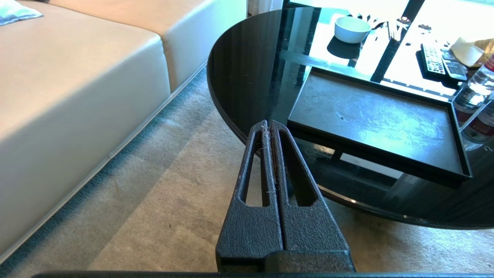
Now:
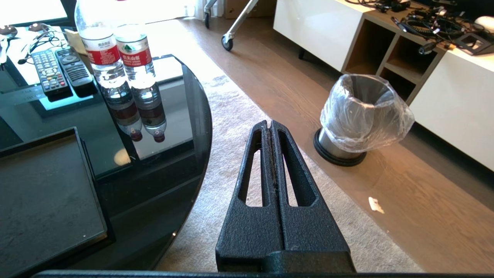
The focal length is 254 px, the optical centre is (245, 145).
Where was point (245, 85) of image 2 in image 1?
hidden
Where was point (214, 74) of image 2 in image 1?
hidden
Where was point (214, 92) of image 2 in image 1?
hidden
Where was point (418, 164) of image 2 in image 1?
out of view
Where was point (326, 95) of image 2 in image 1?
hidden
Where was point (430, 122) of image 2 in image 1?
out of view
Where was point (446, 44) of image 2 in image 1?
out of view
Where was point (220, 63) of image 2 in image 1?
hidden
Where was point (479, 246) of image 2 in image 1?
out of view
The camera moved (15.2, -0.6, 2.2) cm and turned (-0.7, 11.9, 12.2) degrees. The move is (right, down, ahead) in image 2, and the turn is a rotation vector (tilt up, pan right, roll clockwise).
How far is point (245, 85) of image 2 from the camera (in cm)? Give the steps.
In image 1: hidden, so can't triangulate
Estimated depth ~ 140.8 cm
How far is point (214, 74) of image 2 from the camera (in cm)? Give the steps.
In image 1: hidden, so can't triangulate
Estimated depth ~ 144.5 cm
